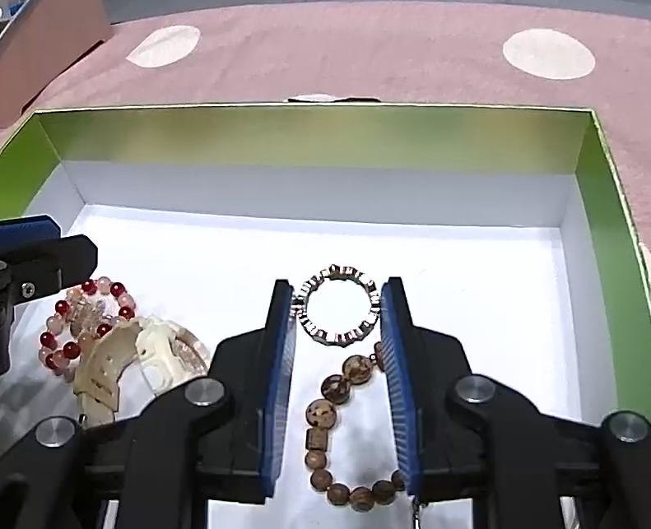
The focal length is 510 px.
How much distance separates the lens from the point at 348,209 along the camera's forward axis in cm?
24.6

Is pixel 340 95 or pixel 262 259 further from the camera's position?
pixel 340 95

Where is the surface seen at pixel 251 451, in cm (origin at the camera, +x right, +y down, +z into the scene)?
(-1.1, 2.8, 7.2)

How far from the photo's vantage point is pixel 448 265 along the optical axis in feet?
0.759

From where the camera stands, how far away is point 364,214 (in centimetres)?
24.7

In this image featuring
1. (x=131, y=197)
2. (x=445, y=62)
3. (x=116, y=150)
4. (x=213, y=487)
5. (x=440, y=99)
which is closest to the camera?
(x=213, y=487)

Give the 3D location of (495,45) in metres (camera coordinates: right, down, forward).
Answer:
(0.129, -0.161, 0.341)

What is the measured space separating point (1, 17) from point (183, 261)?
34.7 cm

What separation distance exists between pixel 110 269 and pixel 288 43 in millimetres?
237

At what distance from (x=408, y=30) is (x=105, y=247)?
0.280 meters

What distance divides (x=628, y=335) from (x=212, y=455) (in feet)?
0.420

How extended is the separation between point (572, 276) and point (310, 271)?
0.120 meters

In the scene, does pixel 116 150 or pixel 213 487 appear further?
pixel 116 150

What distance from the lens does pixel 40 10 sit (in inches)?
13.91

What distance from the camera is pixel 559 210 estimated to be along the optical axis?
8.76 inches

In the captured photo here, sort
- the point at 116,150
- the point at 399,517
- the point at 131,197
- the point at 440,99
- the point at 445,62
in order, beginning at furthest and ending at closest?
the point at 445,62 → the point at 440,99 → the point at 131,197 → the point at 116,150 → the point at 399,517

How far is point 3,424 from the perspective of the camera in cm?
20.3

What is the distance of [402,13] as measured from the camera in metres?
0.384

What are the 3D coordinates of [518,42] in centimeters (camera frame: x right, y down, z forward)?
(14.9, -16.6, 34.1)

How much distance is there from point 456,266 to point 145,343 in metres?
0.139

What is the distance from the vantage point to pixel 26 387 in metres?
0.215

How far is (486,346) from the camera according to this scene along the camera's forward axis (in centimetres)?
20.4

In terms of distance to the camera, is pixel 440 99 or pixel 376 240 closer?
pixel 376 240
